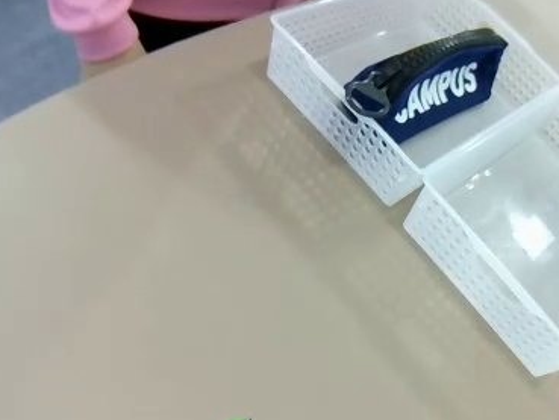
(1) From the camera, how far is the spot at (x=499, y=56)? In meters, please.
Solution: 0.597 meters
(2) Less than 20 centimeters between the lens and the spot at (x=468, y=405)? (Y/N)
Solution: N
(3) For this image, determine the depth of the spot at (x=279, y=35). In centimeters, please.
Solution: 51.0 centimeters
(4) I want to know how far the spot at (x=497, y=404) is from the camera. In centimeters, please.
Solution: 43.1 centimeters
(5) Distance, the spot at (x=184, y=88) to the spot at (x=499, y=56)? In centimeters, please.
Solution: 36.0 centimeters
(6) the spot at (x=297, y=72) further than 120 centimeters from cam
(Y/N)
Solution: N
